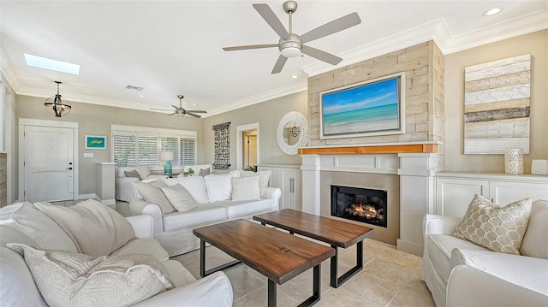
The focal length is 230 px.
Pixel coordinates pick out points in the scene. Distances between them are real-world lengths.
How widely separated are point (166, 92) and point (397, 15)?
492cm

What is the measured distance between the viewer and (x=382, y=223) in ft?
10.8

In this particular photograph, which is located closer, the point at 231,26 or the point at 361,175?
the point at 231,26

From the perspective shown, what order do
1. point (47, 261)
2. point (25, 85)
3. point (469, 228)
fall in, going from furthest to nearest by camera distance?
point (25, 85), point (469, 228), point (47, 261)

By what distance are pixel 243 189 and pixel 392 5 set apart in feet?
10.2

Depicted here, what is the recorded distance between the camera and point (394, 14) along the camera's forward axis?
2.49m

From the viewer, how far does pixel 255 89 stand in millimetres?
5223

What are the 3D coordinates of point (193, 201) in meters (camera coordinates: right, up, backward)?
(-1.13, -0.67, -3.24)

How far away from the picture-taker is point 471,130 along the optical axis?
288cm

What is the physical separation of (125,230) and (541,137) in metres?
4.26

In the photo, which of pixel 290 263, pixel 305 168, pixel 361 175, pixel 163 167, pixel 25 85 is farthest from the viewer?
pixel 163 167

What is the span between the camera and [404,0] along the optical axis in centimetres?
226

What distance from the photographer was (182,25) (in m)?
2.67

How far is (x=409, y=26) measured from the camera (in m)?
2.71

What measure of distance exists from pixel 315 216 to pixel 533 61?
2.97 m

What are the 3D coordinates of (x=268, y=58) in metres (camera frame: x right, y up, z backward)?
(-0.09, 1.47, -3.58)

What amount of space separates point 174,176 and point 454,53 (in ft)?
21.8

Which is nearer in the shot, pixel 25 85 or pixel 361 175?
pixel 361 175

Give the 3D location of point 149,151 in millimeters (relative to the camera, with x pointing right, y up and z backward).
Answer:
(-3788, 52, -7051)

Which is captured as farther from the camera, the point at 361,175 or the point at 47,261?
the point at 361,175

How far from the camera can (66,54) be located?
3.41 m

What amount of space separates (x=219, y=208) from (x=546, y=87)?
160 inches

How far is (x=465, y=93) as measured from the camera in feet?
9.61
